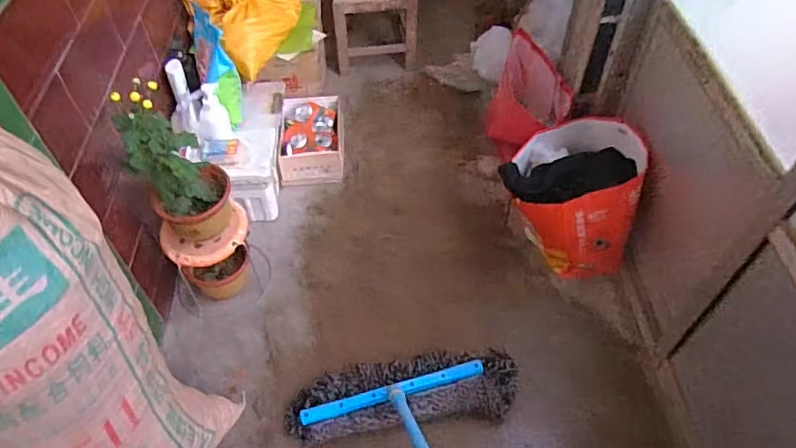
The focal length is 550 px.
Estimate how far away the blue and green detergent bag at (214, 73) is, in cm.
149.0
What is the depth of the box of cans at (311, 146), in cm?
173.0
